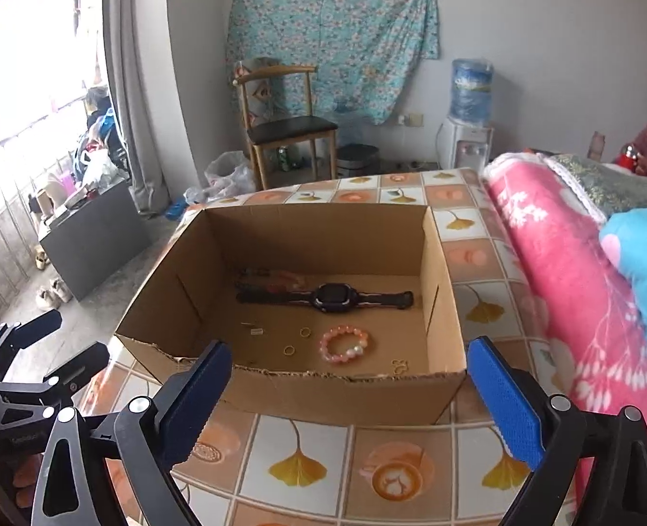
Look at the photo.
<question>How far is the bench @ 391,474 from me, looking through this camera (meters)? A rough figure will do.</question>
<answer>0.20</answer>
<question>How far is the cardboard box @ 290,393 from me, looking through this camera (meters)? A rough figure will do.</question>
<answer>0.21</answer>
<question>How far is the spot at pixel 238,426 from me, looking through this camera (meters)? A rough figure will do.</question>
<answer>0.25</answer>
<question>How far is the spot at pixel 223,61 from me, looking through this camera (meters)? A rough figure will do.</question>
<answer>1.51</answer>
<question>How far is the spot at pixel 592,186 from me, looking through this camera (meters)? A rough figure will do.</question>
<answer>0.40</answer>
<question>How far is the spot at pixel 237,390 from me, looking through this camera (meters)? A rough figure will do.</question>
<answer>0.22</answer>
